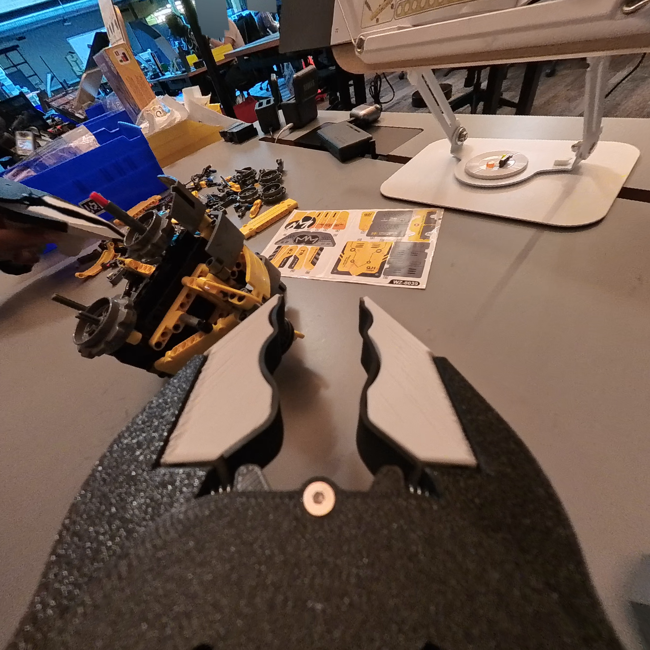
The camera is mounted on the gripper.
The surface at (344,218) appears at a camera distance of 0.337 m.
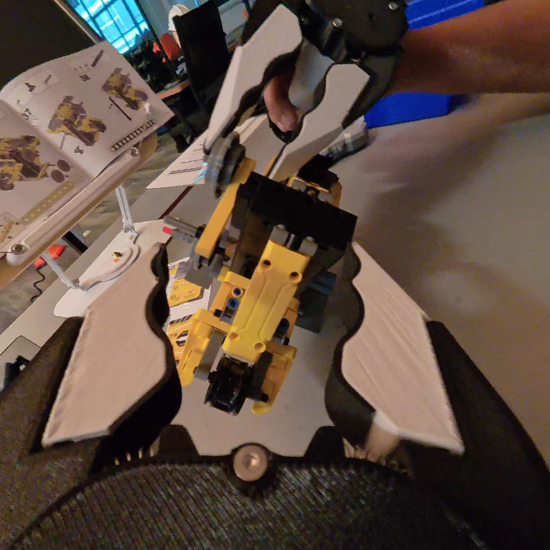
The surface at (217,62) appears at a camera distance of 2.008 m.
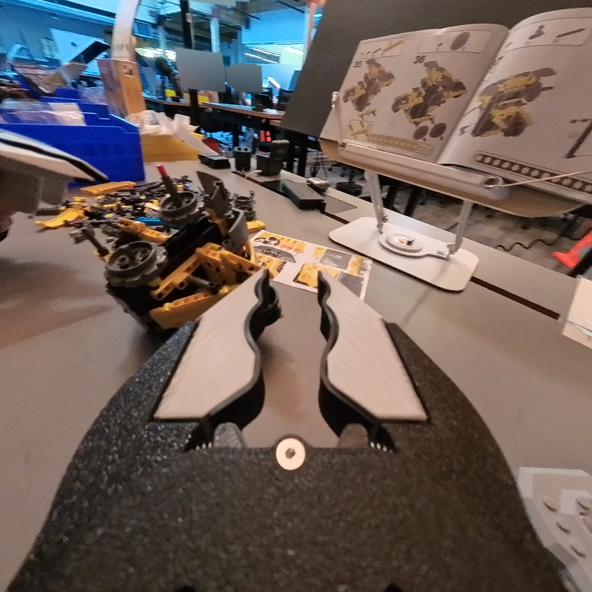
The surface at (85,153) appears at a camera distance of 0.478 m.
